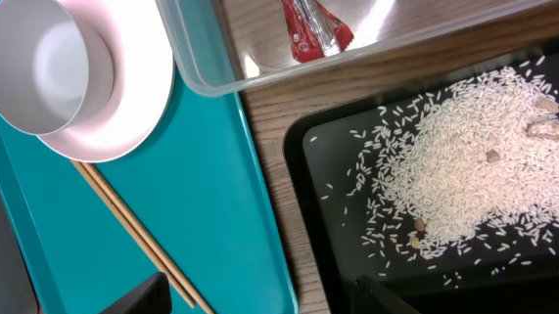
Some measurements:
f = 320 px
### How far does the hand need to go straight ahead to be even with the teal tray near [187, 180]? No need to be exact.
21 cm.

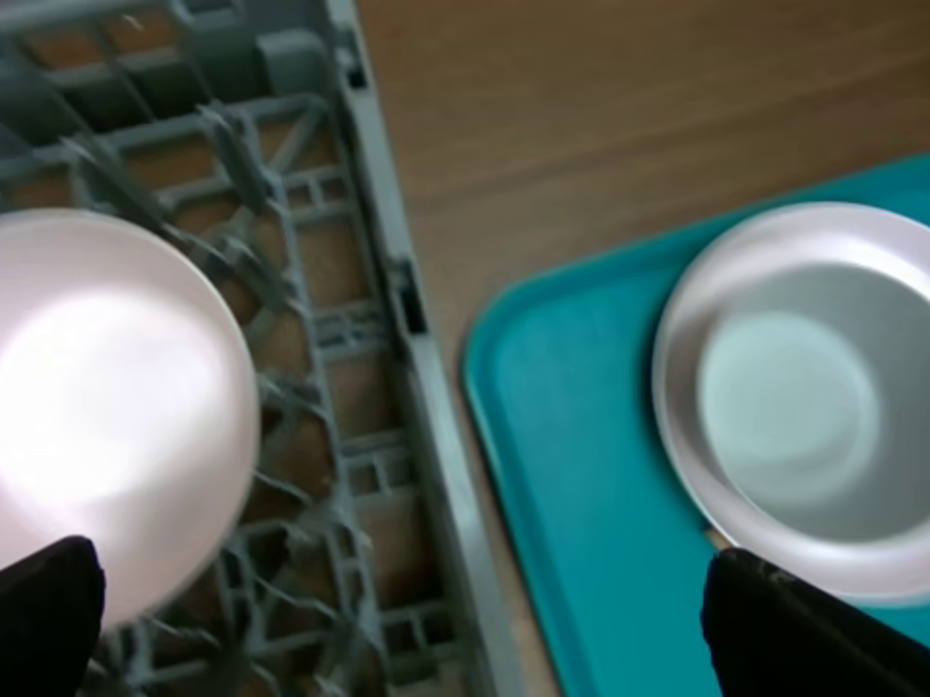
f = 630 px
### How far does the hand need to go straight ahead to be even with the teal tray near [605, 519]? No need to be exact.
17 cm.

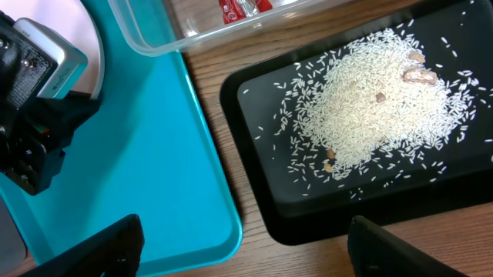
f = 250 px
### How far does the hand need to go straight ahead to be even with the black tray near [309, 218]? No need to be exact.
15 cm.

